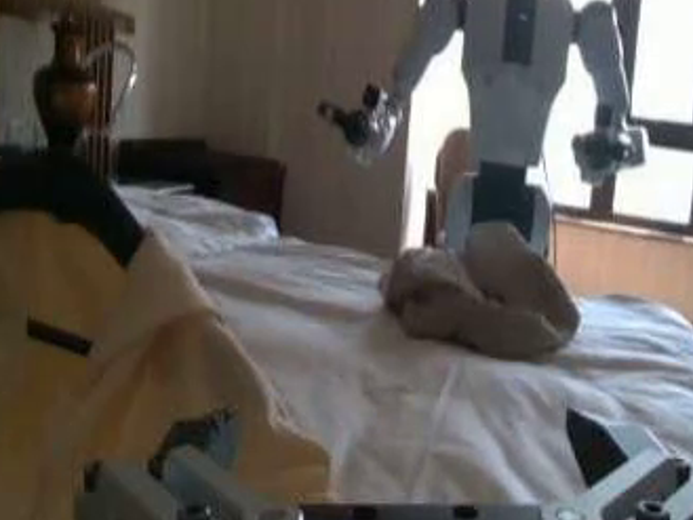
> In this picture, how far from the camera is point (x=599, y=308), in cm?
Point (x=599, y=308) sits about 145.0 cm away.
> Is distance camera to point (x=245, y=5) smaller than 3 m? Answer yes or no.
no
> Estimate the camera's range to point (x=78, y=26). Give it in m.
2.318 m or so.
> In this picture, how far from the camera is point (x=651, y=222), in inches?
I'd say 175.2 in.
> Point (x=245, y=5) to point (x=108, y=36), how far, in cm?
It comes to 105.6 cm.
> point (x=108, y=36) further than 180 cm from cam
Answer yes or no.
yes
